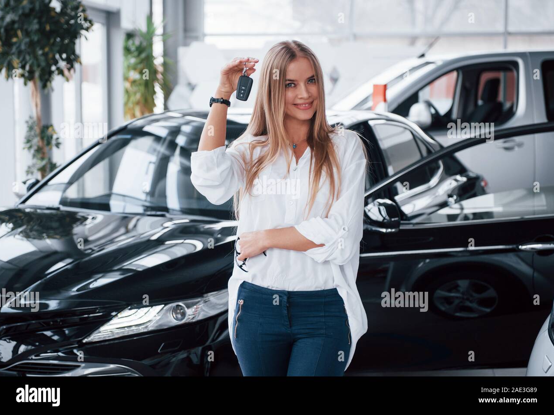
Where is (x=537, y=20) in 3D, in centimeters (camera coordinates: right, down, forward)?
(423, -304, 1055)

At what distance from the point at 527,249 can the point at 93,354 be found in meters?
1.65

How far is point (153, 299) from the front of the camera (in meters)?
2.04

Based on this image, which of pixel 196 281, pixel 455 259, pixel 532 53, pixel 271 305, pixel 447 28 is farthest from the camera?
pixel 447 28

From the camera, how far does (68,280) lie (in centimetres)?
206

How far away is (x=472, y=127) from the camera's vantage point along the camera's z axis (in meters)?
5.15

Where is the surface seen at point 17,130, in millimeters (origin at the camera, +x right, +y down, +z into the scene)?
(-2554, -756, 6401)

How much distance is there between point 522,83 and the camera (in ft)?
16.4

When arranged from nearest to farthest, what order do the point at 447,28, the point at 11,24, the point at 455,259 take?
the point at 455,259, the point at 11,24, the point at 447,28

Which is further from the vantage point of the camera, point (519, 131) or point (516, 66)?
point (516, 66)

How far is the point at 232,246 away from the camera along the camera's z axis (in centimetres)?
231

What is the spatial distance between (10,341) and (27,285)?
0.60 ft

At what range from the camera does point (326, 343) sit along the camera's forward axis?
165 centimetres

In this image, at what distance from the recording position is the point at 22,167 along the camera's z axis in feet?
21.2

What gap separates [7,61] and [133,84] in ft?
18.4

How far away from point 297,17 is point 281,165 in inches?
385

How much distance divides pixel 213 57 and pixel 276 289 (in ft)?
33.0

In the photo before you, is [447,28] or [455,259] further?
[447,28]

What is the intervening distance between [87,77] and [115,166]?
587cm

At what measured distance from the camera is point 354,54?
10.9m

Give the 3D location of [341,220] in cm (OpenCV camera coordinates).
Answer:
(16, 3, 165)

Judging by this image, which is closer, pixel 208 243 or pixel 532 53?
pixel 208 243

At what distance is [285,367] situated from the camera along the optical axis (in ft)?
5.64
